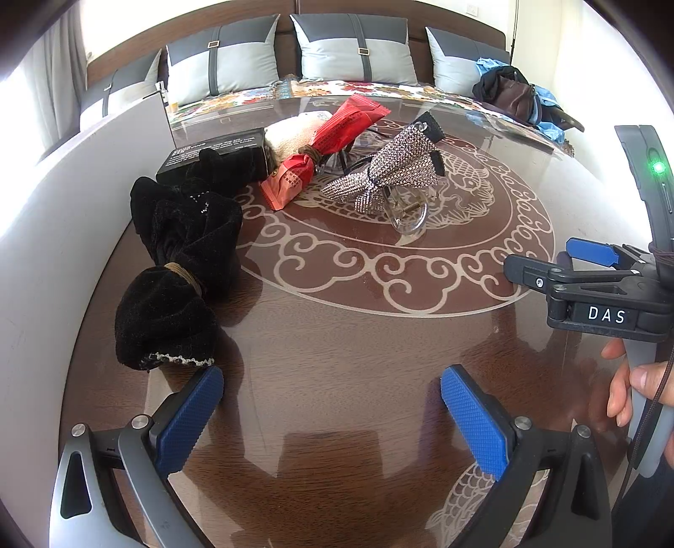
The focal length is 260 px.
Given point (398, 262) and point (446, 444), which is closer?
point (446, 444)

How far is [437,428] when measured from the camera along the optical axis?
100mm

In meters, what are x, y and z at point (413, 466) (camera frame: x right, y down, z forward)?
(0.036, 0.076, 0.091)

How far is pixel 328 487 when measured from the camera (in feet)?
0.285

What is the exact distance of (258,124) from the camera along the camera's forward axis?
1.057 feet

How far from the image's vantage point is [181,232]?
121mm

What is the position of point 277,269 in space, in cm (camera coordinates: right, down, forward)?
(-3.1, -1.3, 15.3)

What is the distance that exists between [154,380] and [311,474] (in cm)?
9.4

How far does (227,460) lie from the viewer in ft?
0.301

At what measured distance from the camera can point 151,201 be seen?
13.0 centimetres

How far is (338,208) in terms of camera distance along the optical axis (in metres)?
0.187

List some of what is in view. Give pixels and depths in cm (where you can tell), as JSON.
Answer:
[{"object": "black velvet bow", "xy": [176, 269], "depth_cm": 11.3}, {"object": "red packet", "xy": [328, 143], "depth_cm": 17.9}, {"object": "black box", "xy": [231, 143], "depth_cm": 19.5}, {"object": "round glass-topped table", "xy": [337, 380]}, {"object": "cream pouch", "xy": [290, 134], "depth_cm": 18.9}]

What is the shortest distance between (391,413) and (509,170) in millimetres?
340

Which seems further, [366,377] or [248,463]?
[366,377]

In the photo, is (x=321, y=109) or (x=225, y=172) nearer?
(x=225, y=172)

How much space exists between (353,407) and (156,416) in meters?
0.081

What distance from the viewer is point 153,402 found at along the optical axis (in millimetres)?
104

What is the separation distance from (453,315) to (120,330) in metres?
0.171
